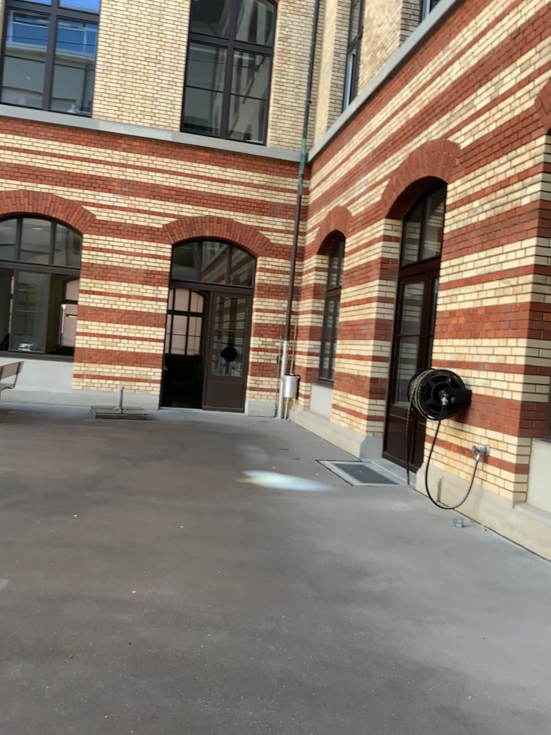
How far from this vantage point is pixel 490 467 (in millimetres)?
4980

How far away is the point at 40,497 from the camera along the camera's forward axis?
4941 millimetres

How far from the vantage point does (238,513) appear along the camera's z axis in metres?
4.86

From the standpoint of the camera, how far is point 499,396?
196 inches

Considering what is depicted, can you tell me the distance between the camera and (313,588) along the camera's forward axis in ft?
11.4

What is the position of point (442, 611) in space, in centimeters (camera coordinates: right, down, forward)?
(88, 131, 327)

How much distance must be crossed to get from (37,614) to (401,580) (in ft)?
6.69

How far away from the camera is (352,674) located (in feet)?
8.48

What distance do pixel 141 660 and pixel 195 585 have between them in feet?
2.73

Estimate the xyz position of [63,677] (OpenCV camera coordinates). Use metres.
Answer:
(-0.85, 1.25, 2.45)

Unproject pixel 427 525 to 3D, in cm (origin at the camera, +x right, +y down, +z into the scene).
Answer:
(117, 124, 476)

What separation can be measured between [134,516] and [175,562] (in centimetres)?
97

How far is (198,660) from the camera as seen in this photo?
2633mm

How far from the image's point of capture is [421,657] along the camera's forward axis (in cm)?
277

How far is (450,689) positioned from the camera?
8.27 feet
